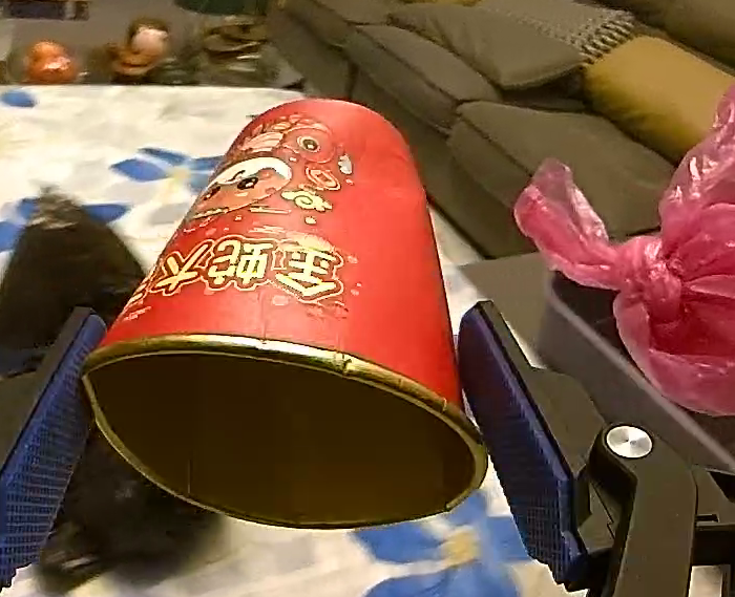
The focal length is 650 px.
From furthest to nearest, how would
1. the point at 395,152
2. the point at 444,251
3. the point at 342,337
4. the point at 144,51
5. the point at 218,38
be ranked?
1. the point at 444,251
2. the point at 144,51
3. the point at 218,38
4. the point at 395,152
5. the point at 342,337

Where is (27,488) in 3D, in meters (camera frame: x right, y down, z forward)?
(-0.045, 0.028, 0.076)

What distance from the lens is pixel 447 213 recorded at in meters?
1.807

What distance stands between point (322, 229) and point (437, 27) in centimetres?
206.0

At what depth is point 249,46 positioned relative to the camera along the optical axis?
3.097 ft

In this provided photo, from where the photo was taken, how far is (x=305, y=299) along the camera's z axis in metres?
0.100

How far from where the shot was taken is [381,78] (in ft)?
6.336

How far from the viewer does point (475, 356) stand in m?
0.113

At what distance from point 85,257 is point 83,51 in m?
1.172

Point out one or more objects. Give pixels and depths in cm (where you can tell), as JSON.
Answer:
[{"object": "big red paper canister", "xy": [314, 247], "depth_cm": 11.0}, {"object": "pink bag", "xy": [734, 268], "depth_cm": 17.4}, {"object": "grey sofa", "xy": [546, 145]}, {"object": "bin", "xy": [592, 341], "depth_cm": 35.8}]

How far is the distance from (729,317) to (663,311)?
0.022 m

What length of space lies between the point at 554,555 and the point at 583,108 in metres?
1.962

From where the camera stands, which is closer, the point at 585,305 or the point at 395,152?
the point at 395,152

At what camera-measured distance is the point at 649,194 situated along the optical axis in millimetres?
1404

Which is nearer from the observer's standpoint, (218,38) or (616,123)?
(218,38)

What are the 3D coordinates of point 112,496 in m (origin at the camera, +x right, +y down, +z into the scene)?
(-0.093, 0.080, 0.223)

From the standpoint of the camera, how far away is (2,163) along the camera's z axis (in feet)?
1.448

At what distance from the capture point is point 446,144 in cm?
172.6
